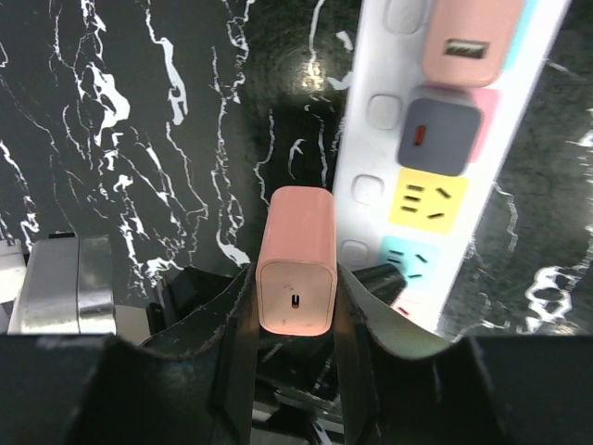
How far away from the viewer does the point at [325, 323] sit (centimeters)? ~13.0 centimeters.
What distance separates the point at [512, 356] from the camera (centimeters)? ~3.3 centimeters.
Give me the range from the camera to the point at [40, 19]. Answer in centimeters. ~23.4 centimeters.
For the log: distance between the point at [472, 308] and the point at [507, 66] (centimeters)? ~16.1 centimeters.
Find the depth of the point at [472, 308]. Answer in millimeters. ~249 millimeters.
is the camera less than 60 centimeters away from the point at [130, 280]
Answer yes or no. Yes.
